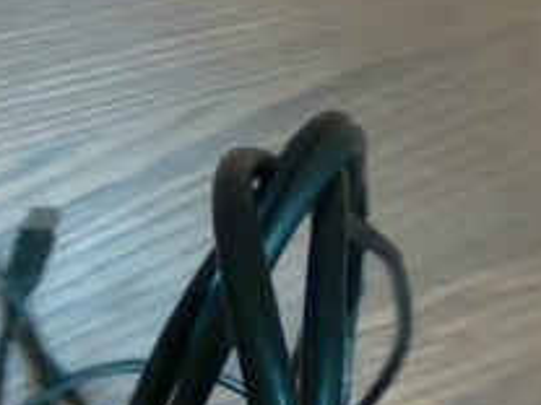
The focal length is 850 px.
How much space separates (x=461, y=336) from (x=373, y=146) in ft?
0.338

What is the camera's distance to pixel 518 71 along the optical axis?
18.03 inches

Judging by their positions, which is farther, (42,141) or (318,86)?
(318,86)

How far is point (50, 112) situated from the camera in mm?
379

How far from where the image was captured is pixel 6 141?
37.0cm

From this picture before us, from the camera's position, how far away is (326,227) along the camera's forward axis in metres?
0.094

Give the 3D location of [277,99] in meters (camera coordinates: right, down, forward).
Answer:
(0.004, -0.049, 0.412)

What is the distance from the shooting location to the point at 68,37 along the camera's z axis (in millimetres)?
391

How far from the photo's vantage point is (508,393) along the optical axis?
1.327 feet

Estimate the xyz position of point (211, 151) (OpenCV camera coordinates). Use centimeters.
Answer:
(-2.6, -2.3, 39.5)

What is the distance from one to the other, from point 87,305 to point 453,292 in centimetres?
17.5

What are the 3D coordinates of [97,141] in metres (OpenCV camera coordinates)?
(-0.076, -0.026, 0.382)

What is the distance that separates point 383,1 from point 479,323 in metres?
0.174

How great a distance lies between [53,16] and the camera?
15.43 inches

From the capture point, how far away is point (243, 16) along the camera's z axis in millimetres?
419

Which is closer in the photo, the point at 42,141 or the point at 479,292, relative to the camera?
the point at 42,141

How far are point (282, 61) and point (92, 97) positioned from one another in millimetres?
94

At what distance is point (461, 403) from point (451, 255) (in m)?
0.073

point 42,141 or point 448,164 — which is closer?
point 42,141

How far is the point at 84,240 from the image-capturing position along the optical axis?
0.368 metres

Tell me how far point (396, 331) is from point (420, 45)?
152 mm
